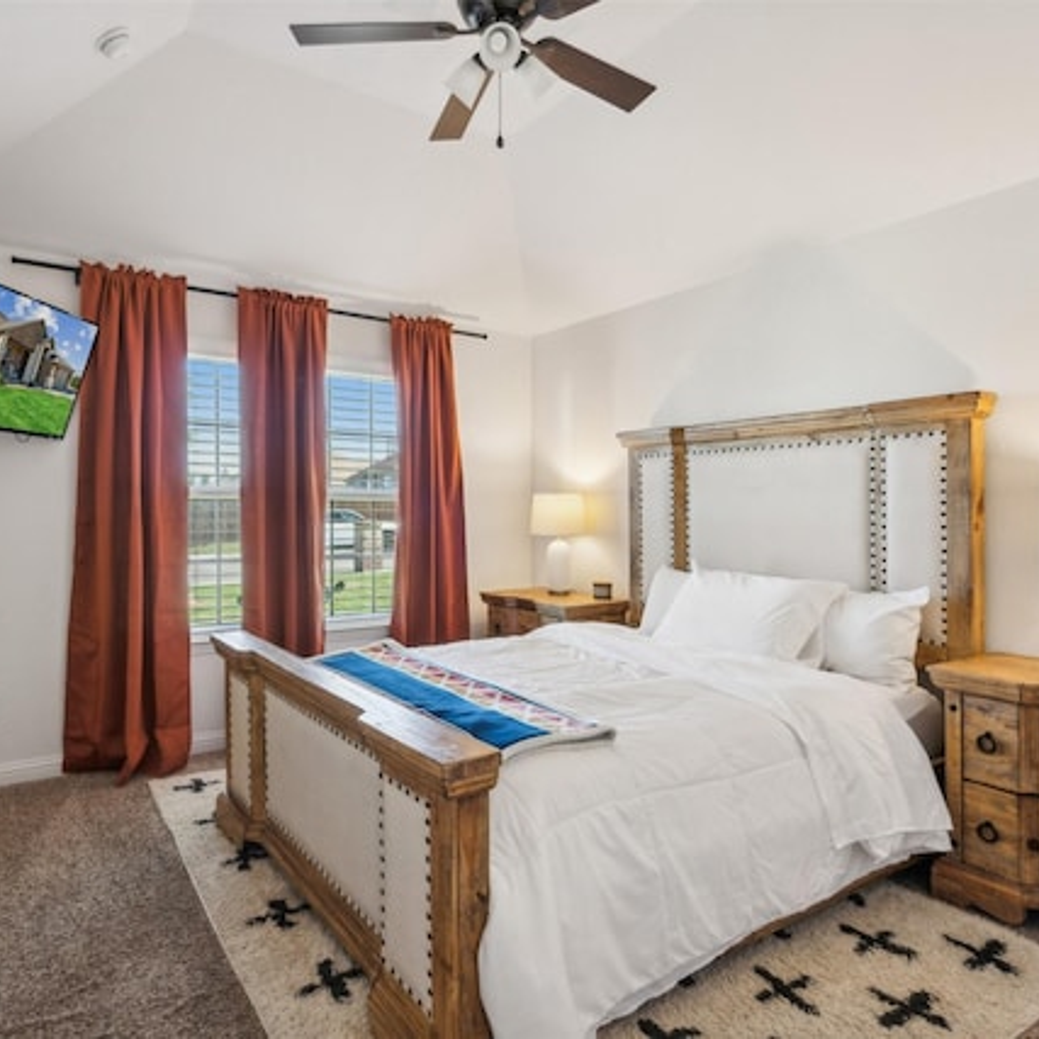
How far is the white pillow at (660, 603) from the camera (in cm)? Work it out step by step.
Endpoints: (677, 569), (640, 630)
Real size: about 37.4 cm
Apparent size = sqrt((677 - 640)^2 + (630 - 569)^2) = 71 px
Focal length: about 720 px
Depth = focal length * real size / apparent size = 720 * 37.4 / 71 = 379.3 cm
